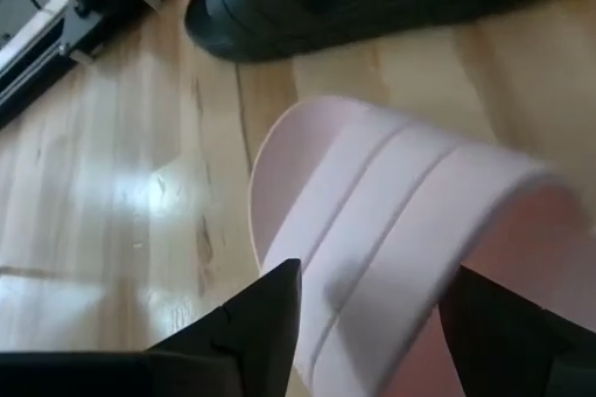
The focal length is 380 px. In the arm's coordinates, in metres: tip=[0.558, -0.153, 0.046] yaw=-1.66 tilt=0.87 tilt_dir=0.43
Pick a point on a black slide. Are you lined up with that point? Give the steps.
Black slide: at (244, 29)
Going straight down, the gripper lands at: (376, 279)
Gap right in the image ≈ -0.082 m
Gap up in the image ≈ 0.153 m
Image right, in the arm's axes = (cos(yaw), sin(yaw)) = (cos(-1.66), sin(-1.66)) = (-0.089, -0.996)
Image up, in the arm's axes = (-sin(yaw), cos(yaw)) = (0.996, -0.089)
Move = gap right × image right + gap up × image up = -0.082 × (-0.089, -0.996) + 0.153 × (0.996, -0.089) = (0.160, 0.068) m
Goal = tip + move = (0.558, -0.153) + (0.160, 0.068) = (0.718, -0.085) m
Distance to move = √(0.160² + 0.068²) = 0.174 m
Lined up (within 0.02 m)? 0.174 ≥ 0.02, so no
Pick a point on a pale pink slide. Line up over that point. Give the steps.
Pale pink slide: at (392, 200)
Going straight down, the gripper lands at: (376, 279)
Gap right in the image ≈ 0.009 m
Gap up in the image ≈ 0.020 m
Image right, in the arm's axes = (cos(yaw), sin(yaw)) = (cos(-1.66), sin(-1.66)) = (-0.089, -0.996)
Image up, in the arm's axes = (-sin(yaw), cos(yaw)) = (0.996, -0.089)
Move = gap right × image right + gap up × image up = 0.009 × (-0.089, -0.996) + 0.020 × (0.996, -0.089) = (0.019, -0.011) m
Goal = tip + move = (0.558, -0.153) + (0.019, -0.011) = (0.577, -0.164) m
Distance to move = √(0.019² + (-0.011)²) = 0.022 m
Already lined up (within 0.02 m)? 0.022 ≥ 0.02, so no
